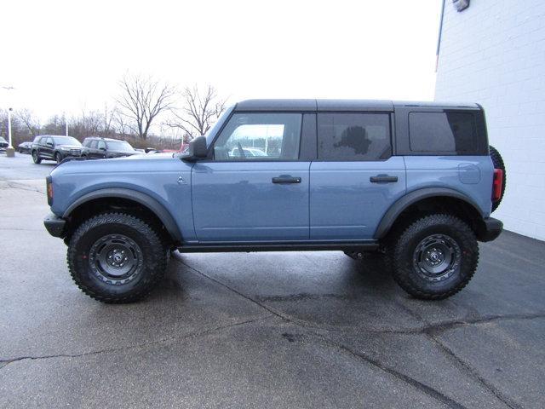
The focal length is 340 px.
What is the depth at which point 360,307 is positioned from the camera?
135 inches

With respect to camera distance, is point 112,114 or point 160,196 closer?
point 160,196

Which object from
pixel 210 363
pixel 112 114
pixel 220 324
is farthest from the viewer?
pixel 112 114

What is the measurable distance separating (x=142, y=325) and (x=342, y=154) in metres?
2.49

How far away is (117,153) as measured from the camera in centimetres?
1758

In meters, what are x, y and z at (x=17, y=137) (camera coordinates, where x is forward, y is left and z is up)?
(45.22, 34.13, 8.95)

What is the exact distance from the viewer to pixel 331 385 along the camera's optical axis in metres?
2.26

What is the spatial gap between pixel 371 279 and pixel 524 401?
2099 mm

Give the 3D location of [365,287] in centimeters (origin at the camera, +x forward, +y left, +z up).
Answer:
(396, -109, -97)

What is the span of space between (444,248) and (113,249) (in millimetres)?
3462

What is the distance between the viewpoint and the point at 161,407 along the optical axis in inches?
80.3

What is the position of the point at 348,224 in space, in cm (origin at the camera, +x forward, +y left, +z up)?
(349, -79, -21)

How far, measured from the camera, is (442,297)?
3.58m

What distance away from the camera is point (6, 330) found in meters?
2.81

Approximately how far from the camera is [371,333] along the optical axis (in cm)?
293

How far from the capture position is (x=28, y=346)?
8.56ft

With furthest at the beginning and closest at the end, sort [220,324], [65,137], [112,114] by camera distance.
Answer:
1. [112,114]
2. [65,137]
3. [220,324]

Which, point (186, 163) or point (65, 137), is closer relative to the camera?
point (186, 163)

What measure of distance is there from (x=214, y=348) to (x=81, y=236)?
67.4 inches

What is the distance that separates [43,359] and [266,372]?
1.64 meters

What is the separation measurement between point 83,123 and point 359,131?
197 ft

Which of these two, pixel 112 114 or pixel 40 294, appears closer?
pixel 40 294

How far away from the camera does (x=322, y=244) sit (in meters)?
3.52
